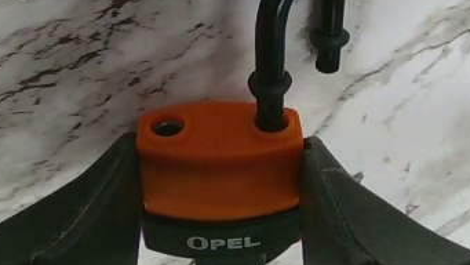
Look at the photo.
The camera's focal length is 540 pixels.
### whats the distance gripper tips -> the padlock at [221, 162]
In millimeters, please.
19 millimeters

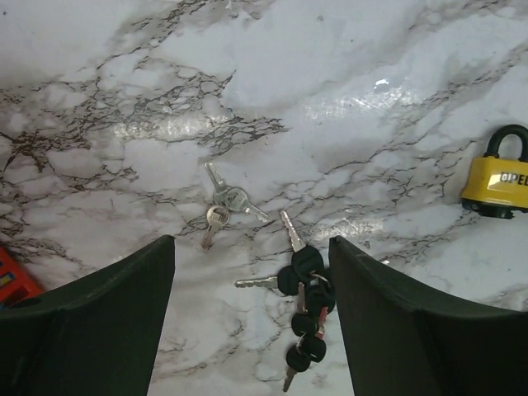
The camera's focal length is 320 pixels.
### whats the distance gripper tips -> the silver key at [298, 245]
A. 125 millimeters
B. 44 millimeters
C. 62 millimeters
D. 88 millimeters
A

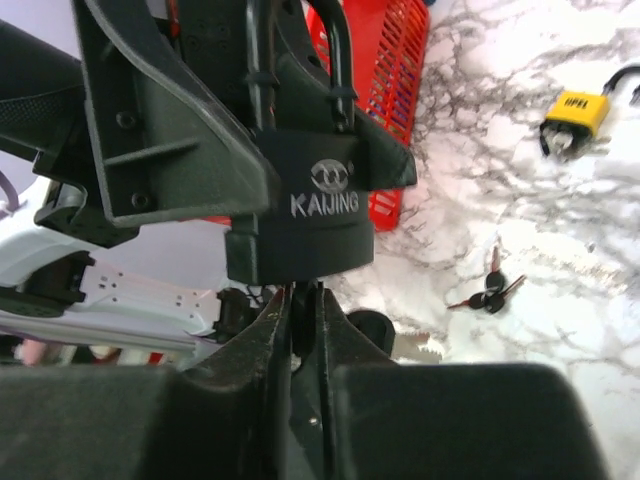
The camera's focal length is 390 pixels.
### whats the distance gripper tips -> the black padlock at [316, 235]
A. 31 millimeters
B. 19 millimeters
A

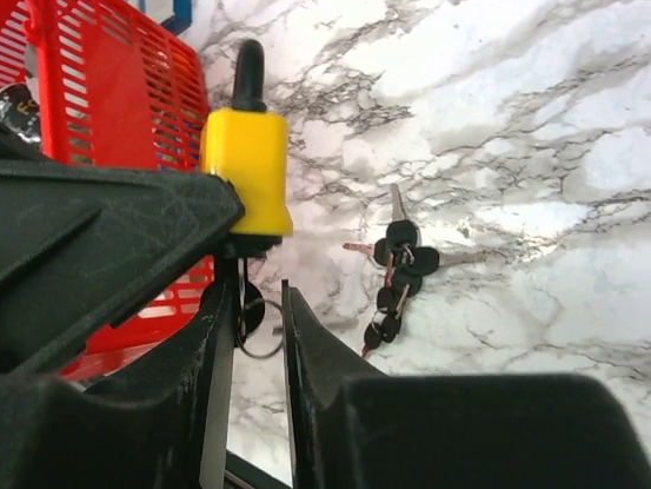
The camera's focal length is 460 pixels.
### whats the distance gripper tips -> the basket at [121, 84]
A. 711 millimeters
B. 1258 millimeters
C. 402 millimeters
C

